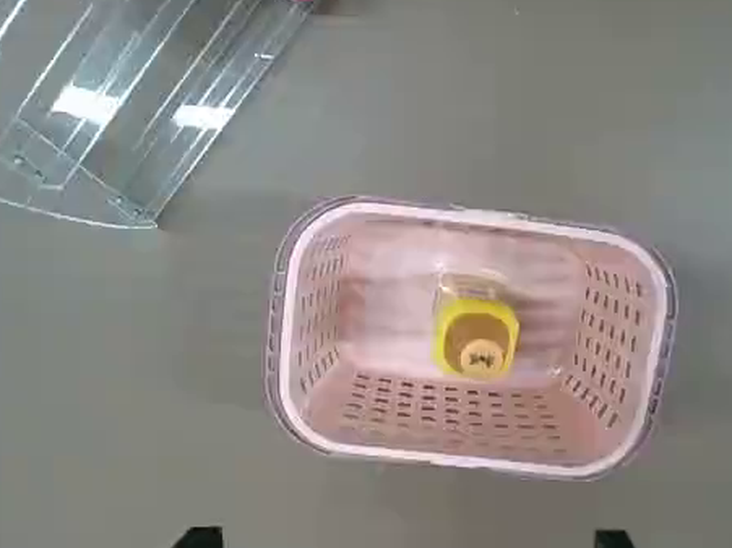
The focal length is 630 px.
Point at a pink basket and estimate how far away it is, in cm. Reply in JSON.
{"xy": [323, 407], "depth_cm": 52.6}
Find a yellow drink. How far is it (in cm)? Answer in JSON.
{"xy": [474, 338], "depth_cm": 45.9}
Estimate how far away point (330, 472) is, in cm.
67.5
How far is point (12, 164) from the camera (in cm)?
59.0
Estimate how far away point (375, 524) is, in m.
0.690
